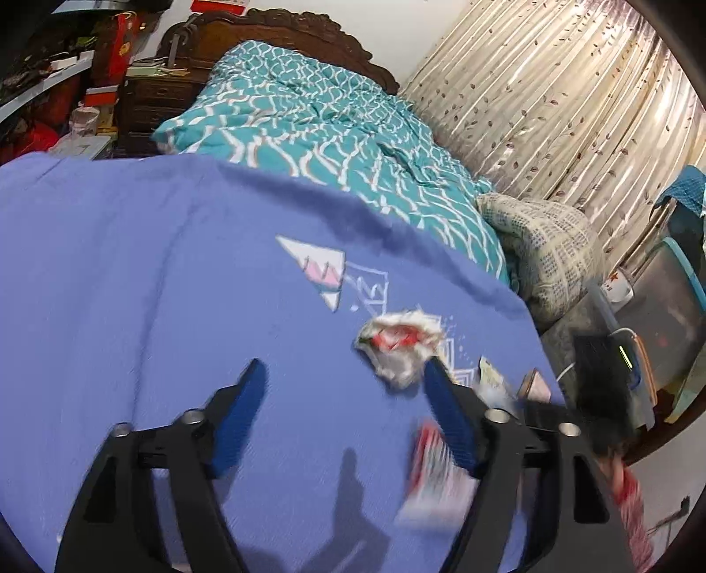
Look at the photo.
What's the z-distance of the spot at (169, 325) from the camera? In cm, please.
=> I'd say 15.8 centimetres.
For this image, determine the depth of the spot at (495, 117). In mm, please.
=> 1179 millimetres or so.
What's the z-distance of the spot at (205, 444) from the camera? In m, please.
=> It's 0.061 metres away.
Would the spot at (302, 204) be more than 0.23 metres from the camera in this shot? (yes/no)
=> Yes
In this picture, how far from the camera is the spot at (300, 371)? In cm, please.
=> Its depth is about 19.2 centimetres.
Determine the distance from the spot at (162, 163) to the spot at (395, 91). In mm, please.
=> Approximately 2196 millimetres.
